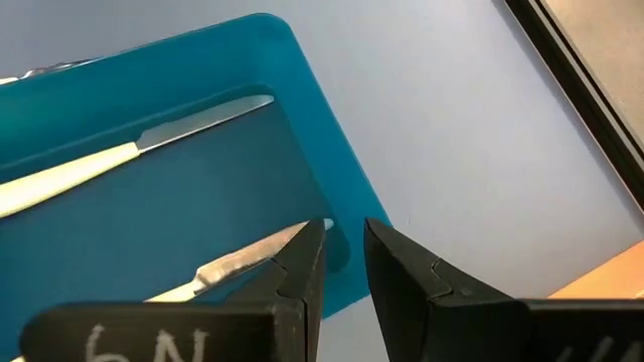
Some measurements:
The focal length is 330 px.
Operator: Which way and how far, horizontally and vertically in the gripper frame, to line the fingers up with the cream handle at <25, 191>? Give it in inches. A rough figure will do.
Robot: left 8 inches / down 1 inch
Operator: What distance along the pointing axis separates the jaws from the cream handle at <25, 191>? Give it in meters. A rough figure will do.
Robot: 0.10 meters
